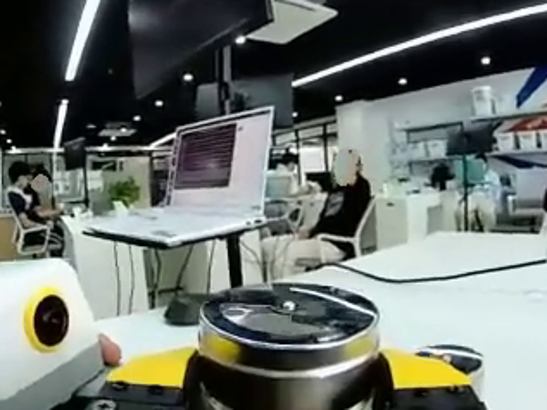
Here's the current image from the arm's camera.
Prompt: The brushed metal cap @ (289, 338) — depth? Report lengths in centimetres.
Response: 8.1

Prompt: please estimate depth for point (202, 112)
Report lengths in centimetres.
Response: 213.0

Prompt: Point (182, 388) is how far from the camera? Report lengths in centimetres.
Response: 7.7

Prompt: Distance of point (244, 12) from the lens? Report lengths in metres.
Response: 0.623

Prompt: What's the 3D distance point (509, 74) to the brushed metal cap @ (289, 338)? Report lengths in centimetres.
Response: 570.6

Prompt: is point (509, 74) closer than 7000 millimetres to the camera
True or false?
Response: True.

